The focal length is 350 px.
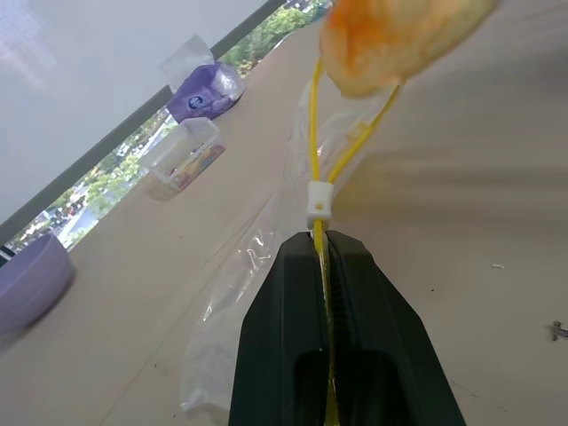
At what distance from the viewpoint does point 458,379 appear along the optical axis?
0.12 m

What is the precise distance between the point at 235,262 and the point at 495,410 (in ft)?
0.53

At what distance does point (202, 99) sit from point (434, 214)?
1.505ft

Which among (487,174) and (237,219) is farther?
(237,219)

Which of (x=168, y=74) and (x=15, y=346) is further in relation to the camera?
(x=168, y=74)

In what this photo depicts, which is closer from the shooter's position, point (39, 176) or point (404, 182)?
point (404, 182)

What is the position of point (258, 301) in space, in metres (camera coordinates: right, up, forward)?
(-0.005, -0.018, 0.073)

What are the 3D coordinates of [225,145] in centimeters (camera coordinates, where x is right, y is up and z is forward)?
(-7.0, 8.4, 41.9)

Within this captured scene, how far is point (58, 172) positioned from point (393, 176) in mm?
643

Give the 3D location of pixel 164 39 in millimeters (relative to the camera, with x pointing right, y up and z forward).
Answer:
(-244, 360, 708)

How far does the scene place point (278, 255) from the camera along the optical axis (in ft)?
0.27

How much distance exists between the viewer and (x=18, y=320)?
36.2 cm

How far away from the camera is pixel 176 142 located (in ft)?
1.63

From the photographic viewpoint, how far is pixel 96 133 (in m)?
0.67

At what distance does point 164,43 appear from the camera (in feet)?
2.33

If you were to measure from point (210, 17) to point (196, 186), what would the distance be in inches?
21.83

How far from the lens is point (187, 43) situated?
0.57m

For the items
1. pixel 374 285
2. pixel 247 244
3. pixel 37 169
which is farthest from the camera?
pixel 37 169

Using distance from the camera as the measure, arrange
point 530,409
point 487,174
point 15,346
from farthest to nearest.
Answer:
point 15,346 > point 487,174 > point 530,409

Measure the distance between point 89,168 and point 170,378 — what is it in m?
0.60

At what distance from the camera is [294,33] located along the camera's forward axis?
685 millimetres

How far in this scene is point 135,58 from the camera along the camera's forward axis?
0.68 metres

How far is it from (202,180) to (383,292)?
34.2cm
